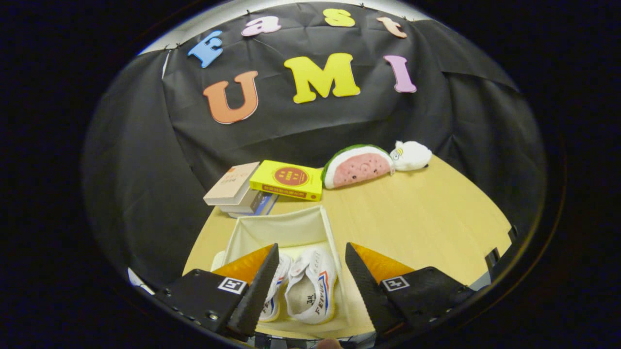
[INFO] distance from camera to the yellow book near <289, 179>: 57.3 cm
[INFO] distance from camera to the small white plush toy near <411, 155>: 56.1 cm
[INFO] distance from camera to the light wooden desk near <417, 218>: 38.0 cm
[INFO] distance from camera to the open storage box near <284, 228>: 32.3 cm
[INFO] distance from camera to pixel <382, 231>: 38.2 cm
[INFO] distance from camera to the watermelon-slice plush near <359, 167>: 56.6 cm
